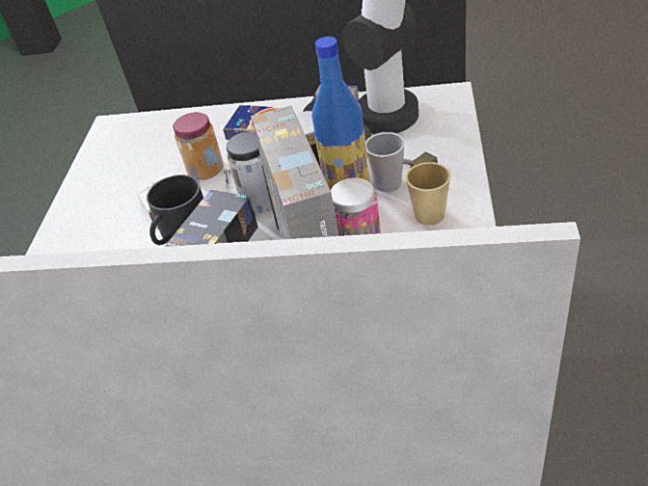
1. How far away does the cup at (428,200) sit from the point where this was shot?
105.6 cm.
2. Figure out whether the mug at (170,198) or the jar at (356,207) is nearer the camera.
The jar.
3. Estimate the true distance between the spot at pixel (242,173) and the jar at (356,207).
21.9 cm.
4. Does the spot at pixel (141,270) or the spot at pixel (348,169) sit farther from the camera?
The spot at pixel (348,169).
